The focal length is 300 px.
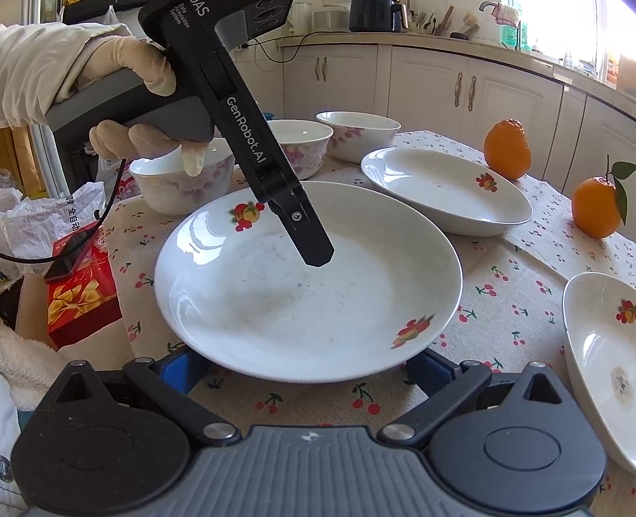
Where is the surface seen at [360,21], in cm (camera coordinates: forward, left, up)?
(112.3, -21.2, 113.7)

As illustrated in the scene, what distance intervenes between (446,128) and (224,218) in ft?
3.787

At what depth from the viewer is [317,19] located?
54.38 inches

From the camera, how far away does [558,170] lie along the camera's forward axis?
2.518 feet

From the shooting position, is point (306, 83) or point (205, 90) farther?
point (306, 83)

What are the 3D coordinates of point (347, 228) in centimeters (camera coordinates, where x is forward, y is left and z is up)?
(23.5, -2.3, 2.3)

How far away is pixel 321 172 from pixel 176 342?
0.863 feet

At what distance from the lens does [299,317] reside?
171mm

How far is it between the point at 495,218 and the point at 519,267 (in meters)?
0.080

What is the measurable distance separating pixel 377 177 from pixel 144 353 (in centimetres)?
26.3

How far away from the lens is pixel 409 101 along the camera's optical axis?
1.159 m

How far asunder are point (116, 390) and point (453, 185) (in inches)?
14.72

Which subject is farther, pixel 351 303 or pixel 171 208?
pixel 171 208

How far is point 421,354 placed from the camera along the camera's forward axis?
0.115m

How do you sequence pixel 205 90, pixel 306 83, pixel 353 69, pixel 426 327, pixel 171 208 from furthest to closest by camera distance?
pixel 306 83 → pixel 353 69 → pixel 171 208 → pixel 426 327 → pixel 205 90

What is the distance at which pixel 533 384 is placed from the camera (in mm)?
71

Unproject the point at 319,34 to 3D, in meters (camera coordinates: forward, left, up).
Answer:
(1.312, -0.017, 1.206)

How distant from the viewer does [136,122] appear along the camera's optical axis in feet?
0.510

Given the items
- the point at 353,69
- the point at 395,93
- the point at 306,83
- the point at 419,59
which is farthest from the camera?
the point at 306,83

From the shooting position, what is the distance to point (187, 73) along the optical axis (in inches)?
5.40

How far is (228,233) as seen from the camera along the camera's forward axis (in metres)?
0.221

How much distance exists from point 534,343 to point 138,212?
14.43 inches

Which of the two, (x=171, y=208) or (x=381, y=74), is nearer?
(x=171, y=208)
